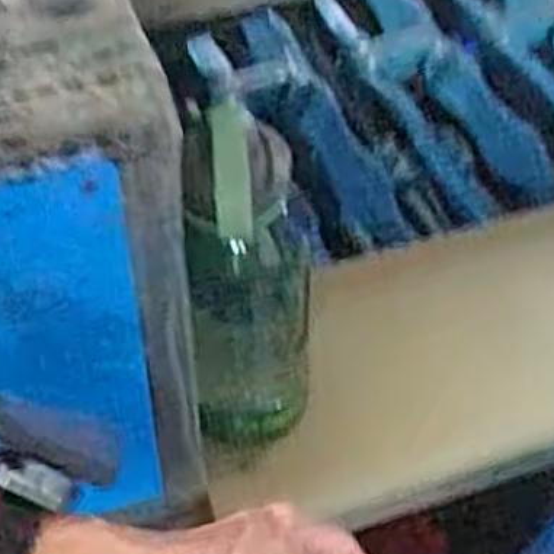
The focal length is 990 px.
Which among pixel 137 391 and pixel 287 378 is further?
pixel 287 378

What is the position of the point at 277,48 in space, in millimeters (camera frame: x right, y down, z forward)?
(0, -281, 1210)

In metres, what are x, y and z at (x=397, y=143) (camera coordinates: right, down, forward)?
(0.161, -0.179, 1.323)

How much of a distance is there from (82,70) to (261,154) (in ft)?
0.474

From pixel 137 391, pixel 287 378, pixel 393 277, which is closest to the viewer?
pixel 137 391

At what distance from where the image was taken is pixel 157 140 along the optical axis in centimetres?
50.7

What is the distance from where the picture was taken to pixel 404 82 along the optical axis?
128.9cm

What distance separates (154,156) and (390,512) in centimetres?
42.6

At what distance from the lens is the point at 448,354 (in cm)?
88.0

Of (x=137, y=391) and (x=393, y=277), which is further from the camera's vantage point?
(x=393, y=277)

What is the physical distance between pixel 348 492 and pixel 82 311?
1.067 ft

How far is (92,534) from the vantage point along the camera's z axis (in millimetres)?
431

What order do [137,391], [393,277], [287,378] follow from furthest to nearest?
[393,277] > [287,378] > [137,391]

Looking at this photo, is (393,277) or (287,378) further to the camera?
(393,277)

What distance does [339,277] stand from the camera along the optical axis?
36.33 inches

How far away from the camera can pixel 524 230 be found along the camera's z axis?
3.141 ft

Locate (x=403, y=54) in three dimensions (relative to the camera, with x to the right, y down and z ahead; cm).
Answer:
(16.3, -28.7, 127.6)

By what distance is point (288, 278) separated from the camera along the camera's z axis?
67.8 centimetres

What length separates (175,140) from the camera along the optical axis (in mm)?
518

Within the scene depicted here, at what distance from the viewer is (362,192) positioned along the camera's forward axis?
132.6 cm

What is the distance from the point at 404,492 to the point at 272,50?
2.014 feet

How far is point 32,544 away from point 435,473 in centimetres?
46.5

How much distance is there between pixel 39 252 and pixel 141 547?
175 millimetres
